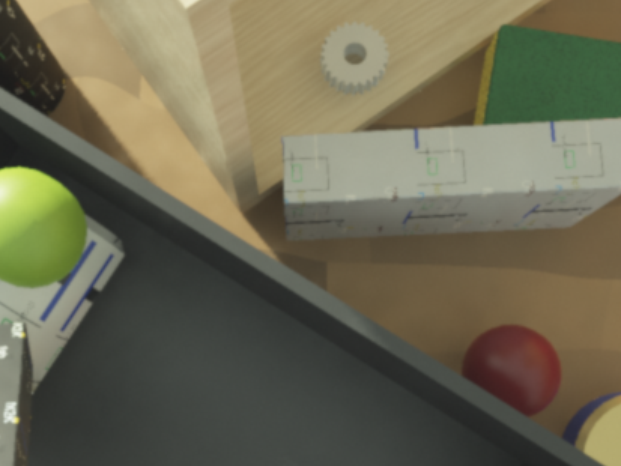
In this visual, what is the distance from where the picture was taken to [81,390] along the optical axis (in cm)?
48.0

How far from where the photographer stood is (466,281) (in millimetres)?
504

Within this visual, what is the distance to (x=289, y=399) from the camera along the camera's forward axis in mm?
482

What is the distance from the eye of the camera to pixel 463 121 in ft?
1.732

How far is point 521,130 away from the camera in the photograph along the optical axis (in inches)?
16.79

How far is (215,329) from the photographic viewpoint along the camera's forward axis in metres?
0.491

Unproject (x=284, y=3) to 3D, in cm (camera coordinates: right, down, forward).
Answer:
(-1.7, -14.8, 52.7)

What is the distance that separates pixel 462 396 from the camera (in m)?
0.370

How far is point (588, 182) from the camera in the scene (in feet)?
1.380

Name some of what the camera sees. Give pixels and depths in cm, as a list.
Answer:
- gear (360, 45): 50.8 cm
- ball (514, 367): 43.7 cm
- box (451, 178): 42.0 cm
